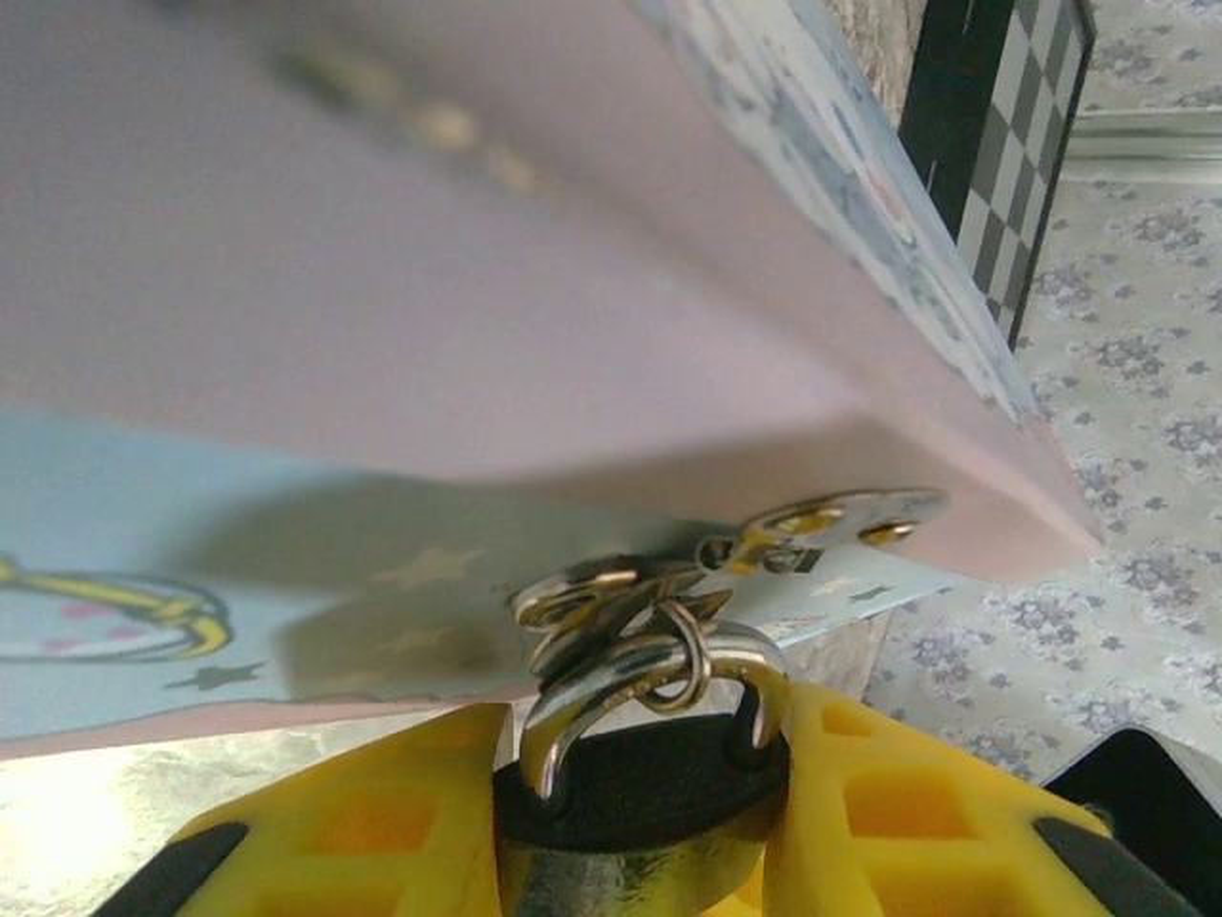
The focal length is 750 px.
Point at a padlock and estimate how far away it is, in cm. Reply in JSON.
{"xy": [646, 820], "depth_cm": 7.0}
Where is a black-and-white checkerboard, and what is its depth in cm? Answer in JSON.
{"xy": [1045, 42], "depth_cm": 36.3}
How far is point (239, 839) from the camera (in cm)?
6.1
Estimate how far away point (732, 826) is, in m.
0.072
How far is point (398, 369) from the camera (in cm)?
4.2
